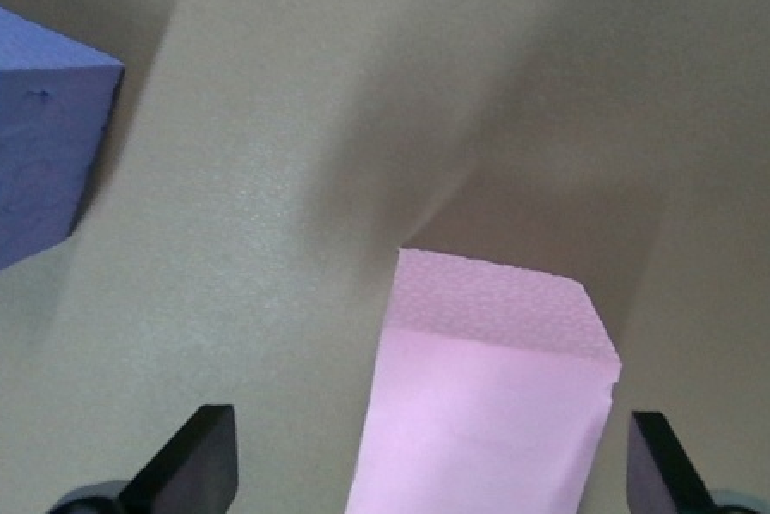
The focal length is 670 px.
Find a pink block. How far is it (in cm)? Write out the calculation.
Pixel: (497, 367)
Endpoints: (372, 395), (596, 440)
Size in pixels = √((596 - 372)² + (440 - 395)²) = 228 px
Actual size ≈ 5.7 cm
Distance = focal length × actual size / size in pixels = 670 × 5.7 / 228 = 16.8 cm
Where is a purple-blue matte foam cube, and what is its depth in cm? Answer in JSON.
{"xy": [16, 98], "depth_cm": 15.5}
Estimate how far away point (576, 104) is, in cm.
20.9
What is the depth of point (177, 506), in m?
0.121
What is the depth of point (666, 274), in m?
0.222
